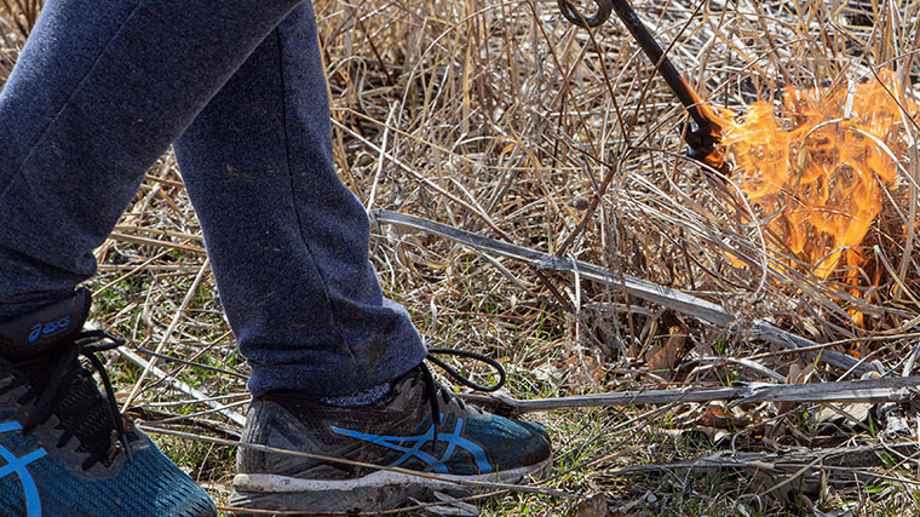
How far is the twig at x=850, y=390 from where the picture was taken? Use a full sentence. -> From the lens, the twig at x=850, y=390 is about 1.61 m away.
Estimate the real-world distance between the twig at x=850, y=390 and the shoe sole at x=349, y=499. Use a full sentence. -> Between the twig at x=850, y=390 and the shoe sole at x=349, y=499, the distance is 0.46 m.
